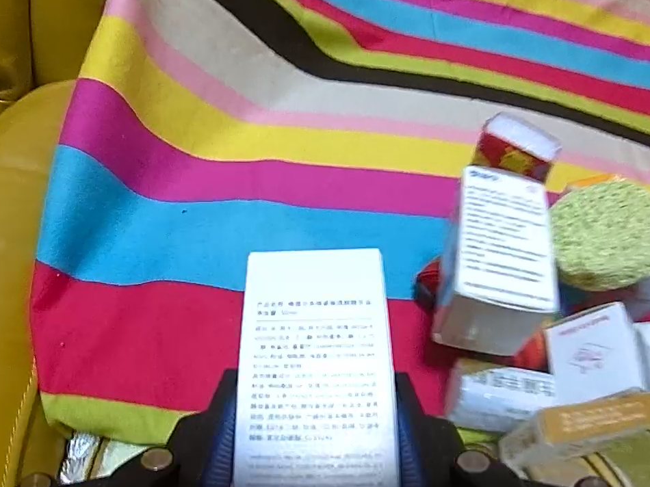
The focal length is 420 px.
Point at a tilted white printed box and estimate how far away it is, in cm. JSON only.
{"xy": [315, 386], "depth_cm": 10.7}
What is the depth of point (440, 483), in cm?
7.4
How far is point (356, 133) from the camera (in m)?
0.315
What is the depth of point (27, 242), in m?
0.225
